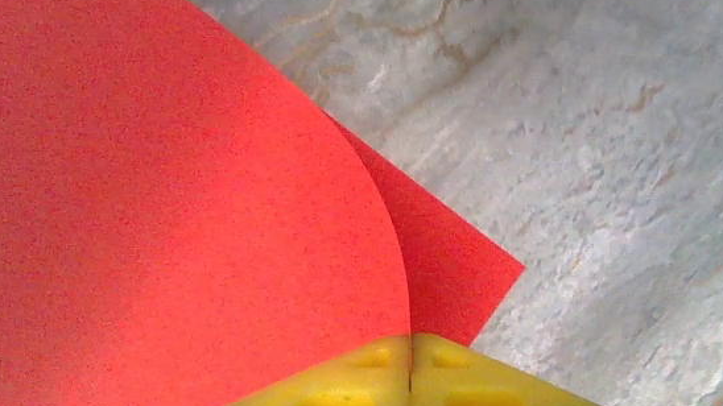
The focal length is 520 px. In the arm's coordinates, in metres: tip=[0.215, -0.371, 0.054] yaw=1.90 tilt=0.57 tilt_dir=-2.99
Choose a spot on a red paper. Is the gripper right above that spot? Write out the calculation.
Red paper: at (186, 241)
Spot straight below the gripper: (392, 331)
Error right in the picture ~ -0.049 m
Error up in the picture ~ 0.022 m
Picture right, in the arm's axes = (cos(yaw), sin(yaw)) = (cos(1.90), sin(1.90)) = (-0.323, 0.946)
Picture up, in the arm's axes = (-sin(yaw), cos(yaw)) = (-0.946, -0.323)
Move = error right * picture right + error up * picture up = -0.049 * (-0.323, 0.946) + 0.022 * (-0.946, -0.323) = (-0.005, -0.053) m
Goal = tip + move = (0.215, -0.371) + (-0.005, -0.053) = (0.210, -0.424) m
Length of the move = sqrt((-0.005)**2 + (-0.053)**2) = 0.053 m
Lined up (within 0.02 m)? 0.053 >= 0.02, so no
